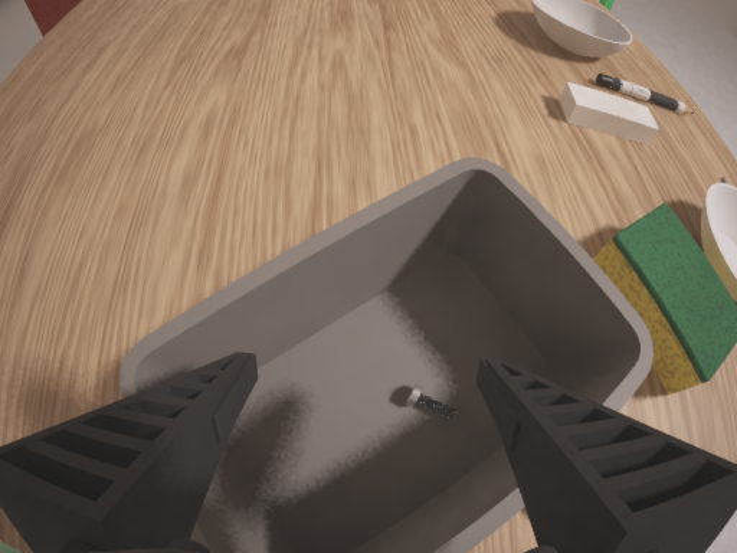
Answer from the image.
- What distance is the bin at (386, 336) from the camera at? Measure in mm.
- roughly 200 mm
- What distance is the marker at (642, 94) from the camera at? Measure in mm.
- roughly 308 mm
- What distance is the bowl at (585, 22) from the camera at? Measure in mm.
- roughly 367 mm
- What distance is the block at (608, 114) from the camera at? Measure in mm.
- roughly 266 mm
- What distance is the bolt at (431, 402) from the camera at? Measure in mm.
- roughly 177 mm
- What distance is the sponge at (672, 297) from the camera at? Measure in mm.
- roughly 169 mm
